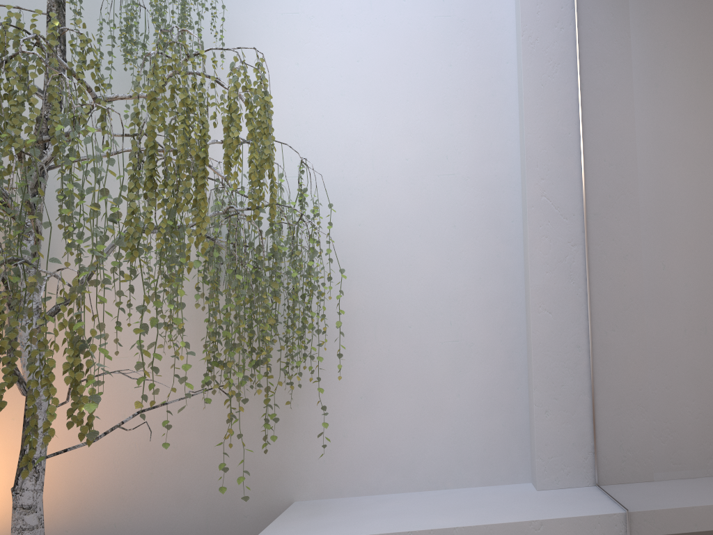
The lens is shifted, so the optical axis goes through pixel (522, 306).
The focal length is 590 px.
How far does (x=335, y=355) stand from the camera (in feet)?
9.62

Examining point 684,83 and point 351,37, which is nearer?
point 684,83

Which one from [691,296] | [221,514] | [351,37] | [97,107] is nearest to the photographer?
[691,296]

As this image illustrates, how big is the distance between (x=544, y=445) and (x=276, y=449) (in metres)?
1.31

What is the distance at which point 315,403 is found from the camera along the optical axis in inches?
114

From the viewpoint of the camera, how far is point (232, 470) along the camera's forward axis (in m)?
2.83

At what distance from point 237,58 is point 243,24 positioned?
4.36 ft

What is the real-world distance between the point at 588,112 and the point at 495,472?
184 cm

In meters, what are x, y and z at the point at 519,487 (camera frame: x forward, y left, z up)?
(2.90, -0.01, -0.89)

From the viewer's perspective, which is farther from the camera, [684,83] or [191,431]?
[191,431]

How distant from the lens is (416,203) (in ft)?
10.0

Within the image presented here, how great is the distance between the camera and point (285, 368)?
8.96 ft

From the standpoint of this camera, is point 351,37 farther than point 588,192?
Yes

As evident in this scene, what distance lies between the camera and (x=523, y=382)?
9.95ft

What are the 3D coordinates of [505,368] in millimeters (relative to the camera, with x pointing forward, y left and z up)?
(3027, 74, -319)

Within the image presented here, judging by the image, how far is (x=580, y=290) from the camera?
2.92 meters

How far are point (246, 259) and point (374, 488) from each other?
1.34 m

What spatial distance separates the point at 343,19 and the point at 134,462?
2.43 meters

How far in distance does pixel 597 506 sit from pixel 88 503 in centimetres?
236

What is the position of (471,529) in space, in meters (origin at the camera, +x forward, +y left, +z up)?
(2.27, 0.18, -0.86)

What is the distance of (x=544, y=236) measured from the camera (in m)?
2.92

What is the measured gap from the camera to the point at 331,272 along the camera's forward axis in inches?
117

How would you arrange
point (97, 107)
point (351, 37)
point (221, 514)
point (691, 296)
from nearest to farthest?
point (691, 296) → point (97, 107) → point (221, 514) → point (351, 37)
